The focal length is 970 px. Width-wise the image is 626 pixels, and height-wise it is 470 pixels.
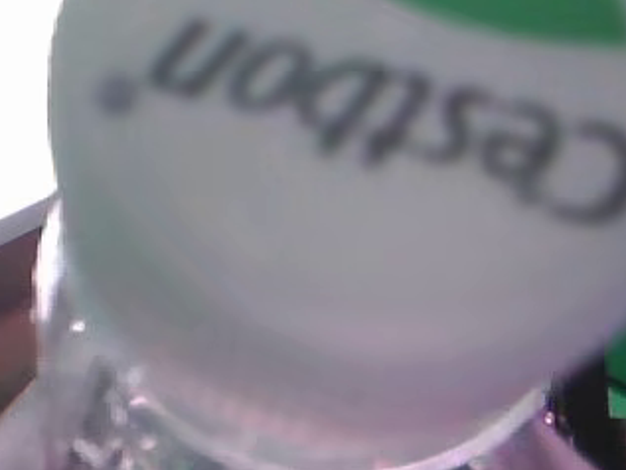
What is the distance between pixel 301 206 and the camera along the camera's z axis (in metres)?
0.060

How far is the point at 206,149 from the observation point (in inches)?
2.38

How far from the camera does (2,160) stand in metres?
0.447

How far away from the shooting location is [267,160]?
6.0cm

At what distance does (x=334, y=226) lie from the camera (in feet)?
0.198

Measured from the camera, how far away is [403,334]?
6.0 centimetres

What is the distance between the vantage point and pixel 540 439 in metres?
0.092
